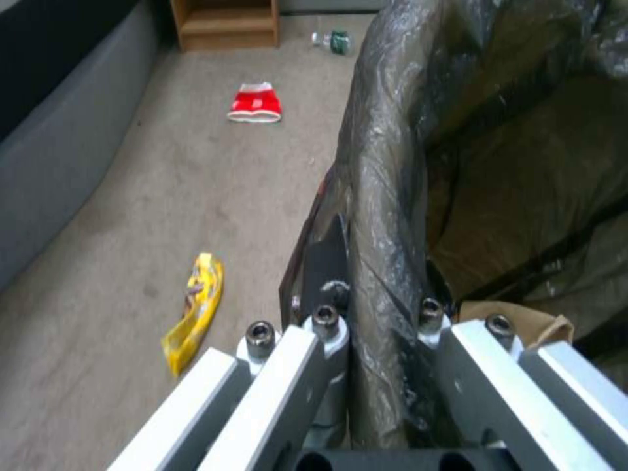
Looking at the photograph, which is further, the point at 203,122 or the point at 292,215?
the point at 203,122

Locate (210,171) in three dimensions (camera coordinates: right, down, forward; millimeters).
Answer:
(-277, -141, 872)

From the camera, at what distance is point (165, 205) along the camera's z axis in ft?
2.620

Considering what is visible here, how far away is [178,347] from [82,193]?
1.583ft

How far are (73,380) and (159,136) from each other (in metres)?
0.595

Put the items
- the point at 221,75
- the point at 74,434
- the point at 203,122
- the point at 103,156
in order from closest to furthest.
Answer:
the point at 74,434 < the point at 103,156 < the point at 203,122 < the point at 221,75

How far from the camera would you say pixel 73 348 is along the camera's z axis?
1.908 ft

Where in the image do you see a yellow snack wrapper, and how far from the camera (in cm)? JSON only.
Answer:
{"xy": [194, 310], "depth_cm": 58.9}

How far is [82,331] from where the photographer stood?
60.1cm

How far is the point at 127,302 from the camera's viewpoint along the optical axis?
2.090ft

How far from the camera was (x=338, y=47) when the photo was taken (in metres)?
1.260

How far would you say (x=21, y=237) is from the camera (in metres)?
0.663

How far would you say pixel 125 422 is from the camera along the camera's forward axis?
51.0 cm

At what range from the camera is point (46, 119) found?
678 millimetres

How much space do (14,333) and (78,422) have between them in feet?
0.726

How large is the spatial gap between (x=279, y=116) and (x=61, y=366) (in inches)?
28.09

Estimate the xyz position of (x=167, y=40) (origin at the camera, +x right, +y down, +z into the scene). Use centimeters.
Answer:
(-62.4, -64.4, 137.3)

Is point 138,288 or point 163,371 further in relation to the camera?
point 138,288
